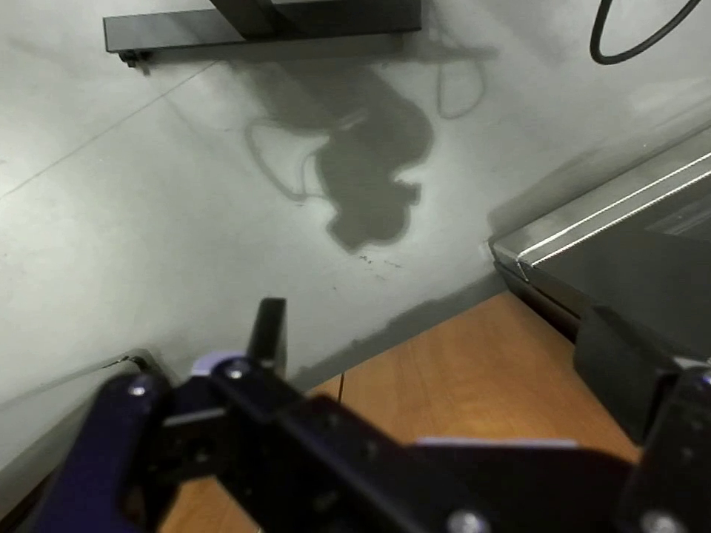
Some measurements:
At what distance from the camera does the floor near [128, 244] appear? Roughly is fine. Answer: 1179 millimetres
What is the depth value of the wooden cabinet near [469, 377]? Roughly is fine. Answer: 777 millimetres
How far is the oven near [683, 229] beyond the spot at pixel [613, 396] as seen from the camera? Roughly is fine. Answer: 466 millimetres
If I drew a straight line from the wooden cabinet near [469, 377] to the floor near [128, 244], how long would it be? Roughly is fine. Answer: 800 millimetres
